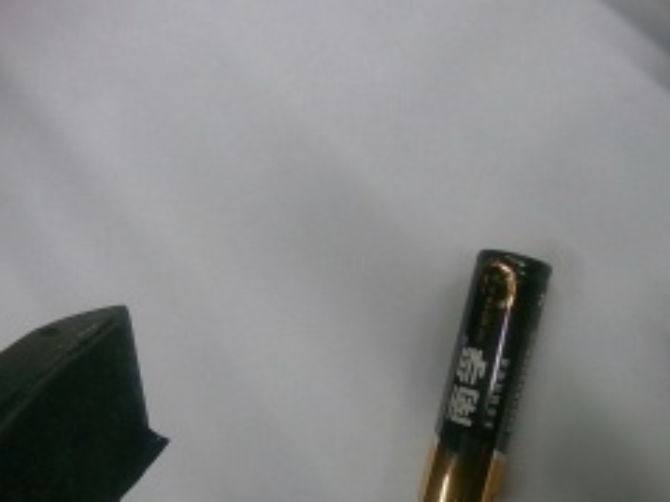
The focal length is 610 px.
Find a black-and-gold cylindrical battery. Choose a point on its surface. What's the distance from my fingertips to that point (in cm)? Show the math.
Where the fingertips would meet: at (448, 371), depth ≈ 11.2 cm
Black-and-gold cylindrical battery: at (511, 281), depth ≈ 10.9 cm
Forward = object depth - fingertip depth = 10.9 - 11.2 = -0.3 cm
Right of the fingertips ≈ 1.1 cm
Down from the fingertips ≈ -1.6 cm
Total distance = √(forward² + right² + down²) = √((-0.3)² + 1.1² + (-1.6)²) = 2.0 cm
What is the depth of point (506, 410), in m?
0.111
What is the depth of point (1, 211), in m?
0.165
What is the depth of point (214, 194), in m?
0.144
